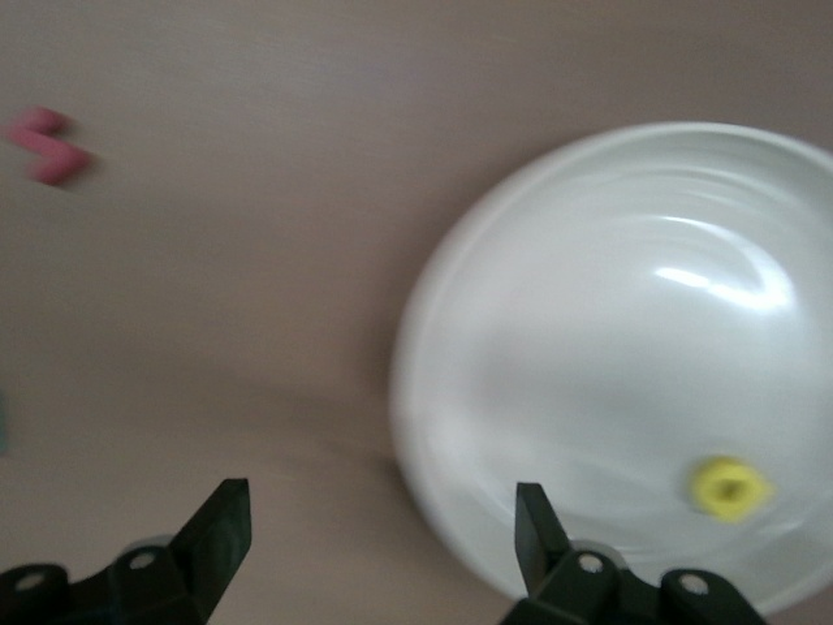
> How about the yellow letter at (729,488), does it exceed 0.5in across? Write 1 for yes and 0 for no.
1
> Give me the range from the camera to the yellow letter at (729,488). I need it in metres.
approx. 0.208m
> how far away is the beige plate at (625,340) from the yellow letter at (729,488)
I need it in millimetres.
approx. 78mm
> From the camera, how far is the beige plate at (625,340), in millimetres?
approx. 203mm
